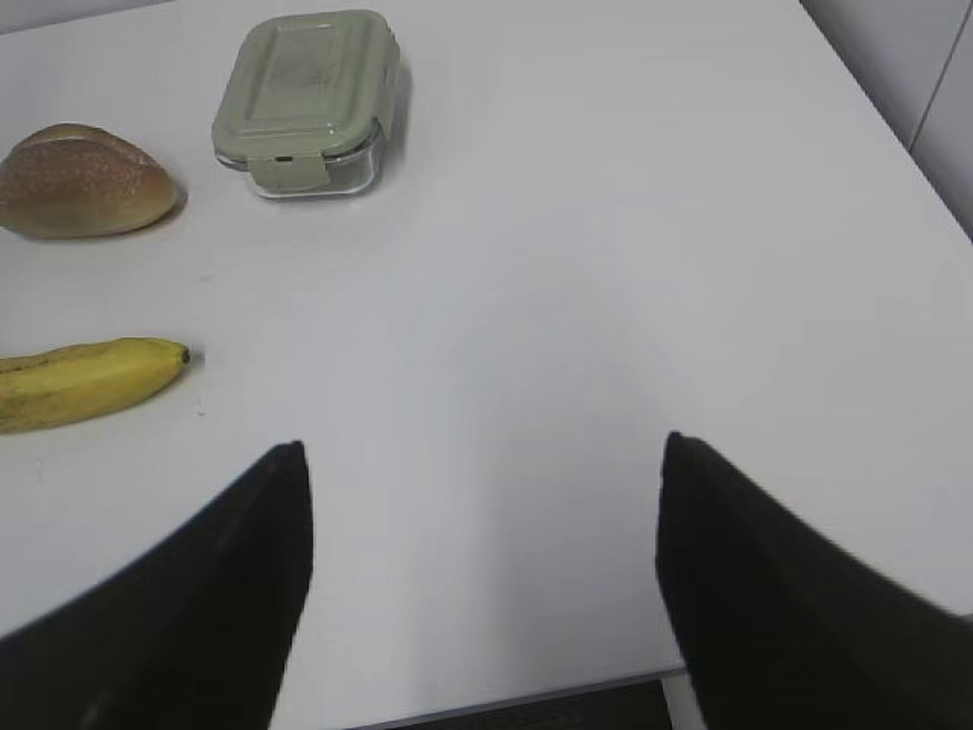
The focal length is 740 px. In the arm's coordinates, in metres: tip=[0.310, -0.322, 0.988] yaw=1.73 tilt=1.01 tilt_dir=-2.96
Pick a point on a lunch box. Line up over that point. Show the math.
Lunch box: at (307, 101)
Spot straight below the gripper: (492, 698)
Gap right in the image: about -0.104 m
Gap up in the image: about 0.322 m
Image right, in the arm's axes = (cos(yaw), sin(yaw)) = (cos(1.73), sin(1.73)) = (-0.159, 0.987)
Image up, in the arm's axes = (-sin(yaw), cos(yaw)) = (-0.987, -0.159)
Move = gap right * image right + gap up * image up = -0.104 * (-0.159, 0.987) + 0.322 * (-0.987, -0.159) = (-0.301, -0.154) m
New position = tip + move = (0.310, -0.322) + (-0.301, -0.154) = (0.009, -0.476) m
Distance to move = sqrt((-0.301)^2 + (-0.154)^2) = 0.338 m
Lined up already (within 0.02 m)? 0.338 >= 0.02, so no
